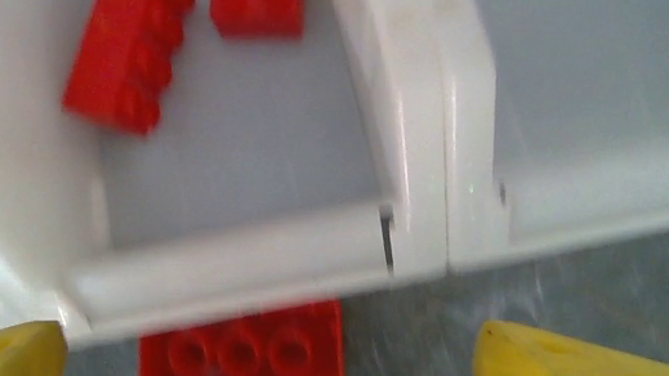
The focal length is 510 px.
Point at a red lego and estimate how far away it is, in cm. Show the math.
Position in the image: (268, 363)
Endpoints: (141, 357), (342, 357)
Apparent size = 342 − 141 = 201 px
Actual size ≈ 6.3 cm
Distance = focal length × actual size ÷ apparent size = 510 × 6.3 ÷ 201 = 16.0 cm
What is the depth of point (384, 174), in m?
0.148
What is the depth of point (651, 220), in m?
0.133
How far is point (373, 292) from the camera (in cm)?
17.2
